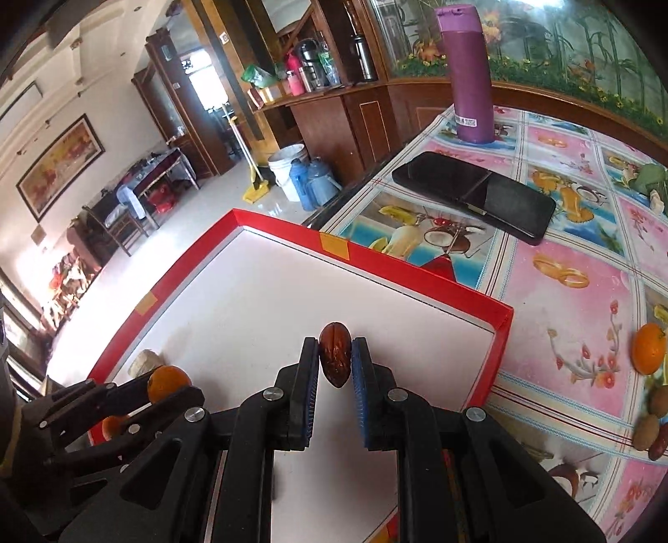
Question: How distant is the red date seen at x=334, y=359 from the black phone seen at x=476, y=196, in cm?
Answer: 19.3

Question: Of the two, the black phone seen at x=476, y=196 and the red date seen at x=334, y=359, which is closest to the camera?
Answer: red date

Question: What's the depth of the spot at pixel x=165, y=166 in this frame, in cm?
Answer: 266.3

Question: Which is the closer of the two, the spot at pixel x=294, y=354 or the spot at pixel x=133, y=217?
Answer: spot at pixel x=294, y=354

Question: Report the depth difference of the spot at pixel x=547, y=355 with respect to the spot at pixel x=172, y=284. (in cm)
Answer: -10.8

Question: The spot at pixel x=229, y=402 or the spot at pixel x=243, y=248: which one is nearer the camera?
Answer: spot at pixel x=229, y=402

